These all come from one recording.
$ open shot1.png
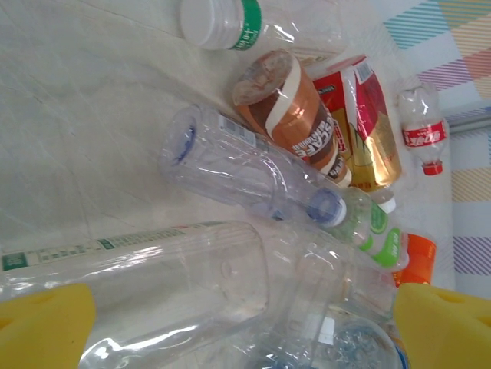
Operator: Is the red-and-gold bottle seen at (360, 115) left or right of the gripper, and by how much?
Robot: I'd say 11.9 cm right.
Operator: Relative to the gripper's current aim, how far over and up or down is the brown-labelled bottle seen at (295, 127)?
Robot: That's 4.2 cm right and 1.1 cm up.
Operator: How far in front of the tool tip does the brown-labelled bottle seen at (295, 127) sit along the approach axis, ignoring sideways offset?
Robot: I'd say 16.1 cm.
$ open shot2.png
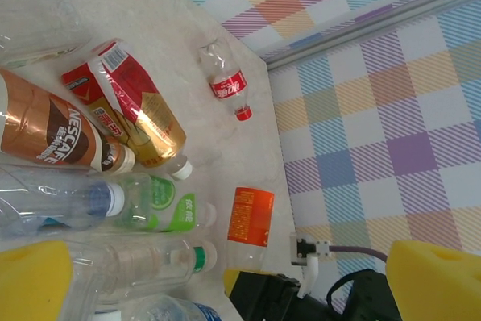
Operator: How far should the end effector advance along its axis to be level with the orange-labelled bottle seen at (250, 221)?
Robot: Still 26.2 cm.
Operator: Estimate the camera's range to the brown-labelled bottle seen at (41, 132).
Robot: Somewhere near 23.7 cm.
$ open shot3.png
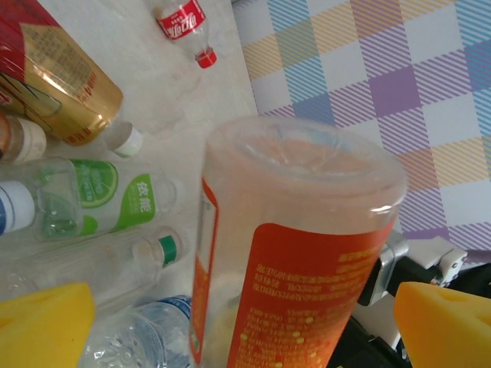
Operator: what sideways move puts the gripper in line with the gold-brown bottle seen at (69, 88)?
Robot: Something like 12.2 cm left.
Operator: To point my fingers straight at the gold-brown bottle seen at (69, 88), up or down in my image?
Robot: Up.
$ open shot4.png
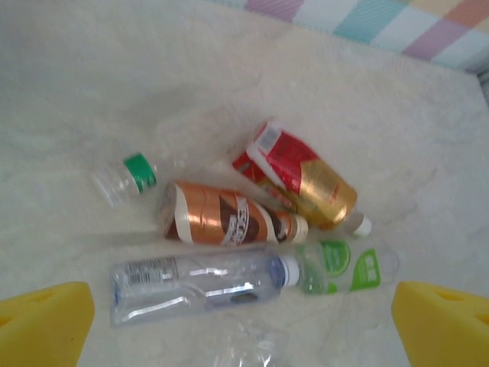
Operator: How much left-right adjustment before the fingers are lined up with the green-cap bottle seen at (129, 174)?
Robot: Roughly 10.0 cm left.
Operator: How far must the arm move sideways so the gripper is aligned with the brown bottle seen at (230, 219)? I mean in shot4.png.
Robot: 0.9 cm left.
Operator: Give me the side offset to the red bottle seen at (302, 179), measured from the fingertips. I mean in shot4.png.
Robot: 6.6 cm right to line up with the red bottle seen at (302, 179).
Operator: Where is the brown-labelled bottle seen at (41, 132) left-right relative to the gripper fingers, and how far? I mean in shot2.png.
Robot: Just about 14.0 cm left.
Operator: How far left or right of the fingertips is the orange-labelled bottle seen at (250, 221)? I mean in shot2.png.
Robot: I'd say 3.3 cm right.
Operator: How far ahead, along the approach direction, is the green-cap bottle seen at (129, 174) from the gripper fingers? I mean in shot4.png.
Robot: Roughly 17.9 cm ahead of the tips.
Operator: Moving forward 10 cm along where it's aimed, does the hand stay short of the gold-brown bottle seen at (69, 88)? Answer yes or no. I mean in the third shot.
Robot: yes
